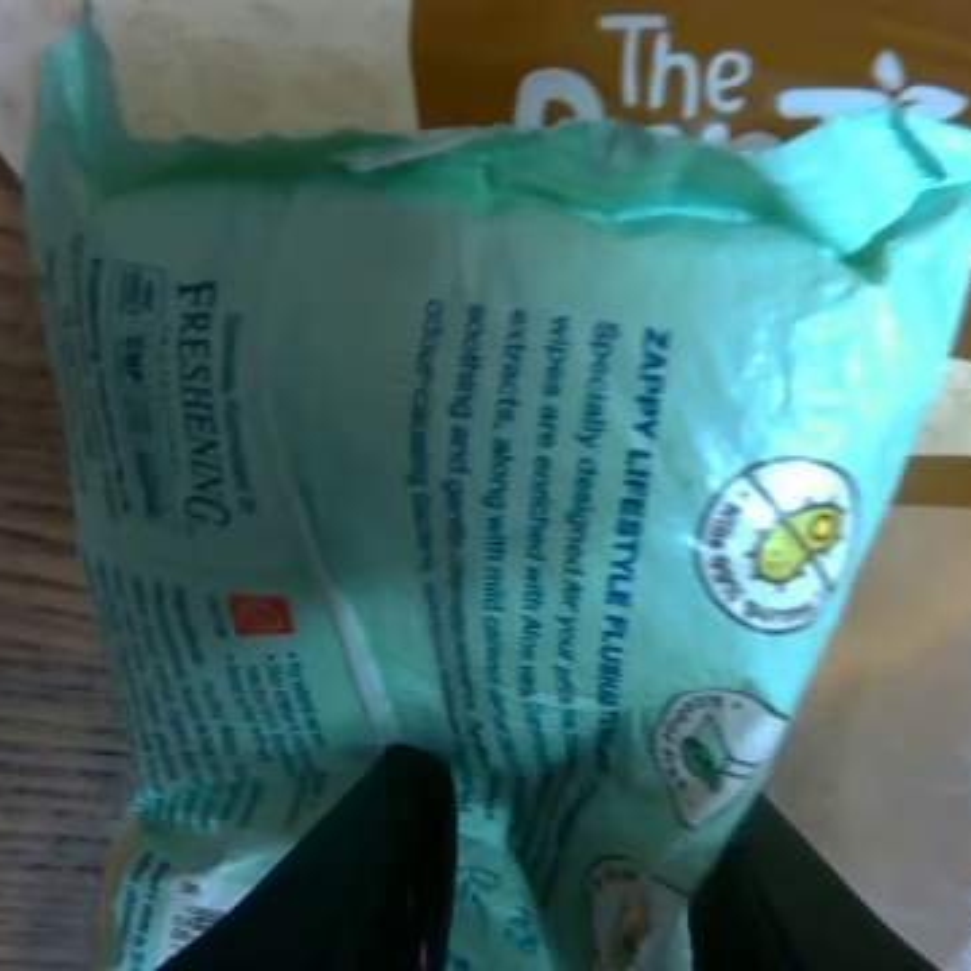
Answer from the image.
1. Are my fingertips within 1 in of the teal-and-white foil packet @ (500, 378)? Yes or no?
no
